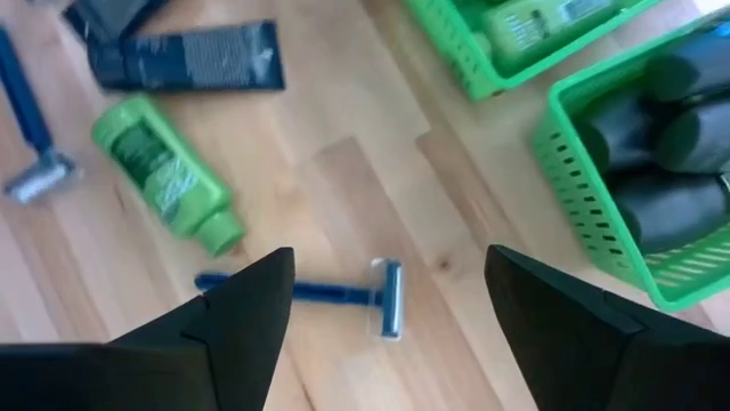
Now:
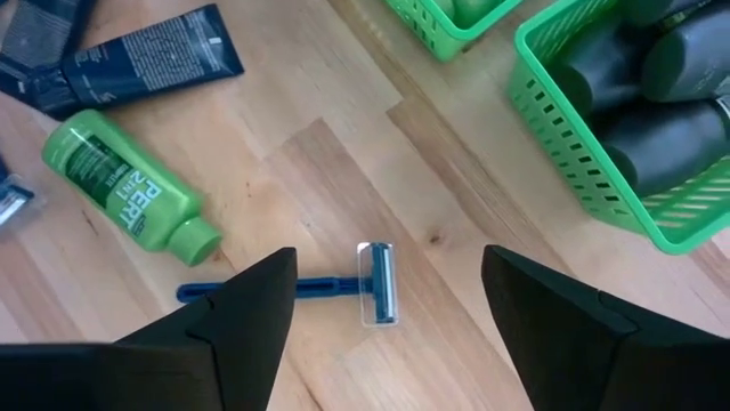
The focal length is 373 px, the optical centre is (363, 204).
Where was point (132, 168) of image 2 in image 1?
[174, 156]
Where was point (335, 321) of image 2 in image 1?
[340, 328]
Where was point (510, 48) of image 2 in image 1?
[539, 100]
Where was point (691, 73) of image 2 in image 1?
[703, 149]
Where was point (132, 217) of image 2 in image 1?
[167, 202]
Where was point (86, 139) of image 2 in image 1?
[134, 123]
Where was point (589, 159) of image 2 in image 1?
[599, 212]
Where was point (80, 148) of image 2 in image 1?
[128, 131]
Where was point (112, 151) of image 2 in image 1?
[157, 137]
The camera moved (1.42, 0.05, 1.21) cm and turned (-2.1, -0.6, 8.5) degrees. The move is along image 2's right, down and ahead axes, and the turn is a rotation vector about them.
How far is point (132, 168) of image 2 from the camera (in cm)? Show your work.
Match in image 1: (174, 156)
Lens distortion: small
Without the rotation = (174, 156) rotated by (2.1, 0.6, -8.5) degrees = (172, 171)
Parallax in x = 172 - 132 = 40 px
Pixels from centre = 172 - 363 = -191 px
Depth = (focal length × move right - pixels from centre × move ahead) / parallax = (373 × 1.42 - (-191) × 1.21) / 40 = (529.66 - (-231.11)) / 40 = 760.77 / 40 = 19.0 cm
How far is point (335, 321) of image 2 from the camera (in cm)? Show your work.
Match in image 1: (340, 328)
Lens distortion: small
Without the rotation = (340, 328) rotated by (2.1, 0.6, -8.5) degrees = (361, 315)
Parallax in x = 361 - 335 = 26 px
Pixels from centre = 361 - 363 = -2 px
Depth = (focal length × move right - pixels from centre × move ahead) / parallax = (373 × 1.42 - (-2) × 1.21) / 26 = (529.66 - (-2.42)) / 26 = 532.08 / 26 = 20.5 cm
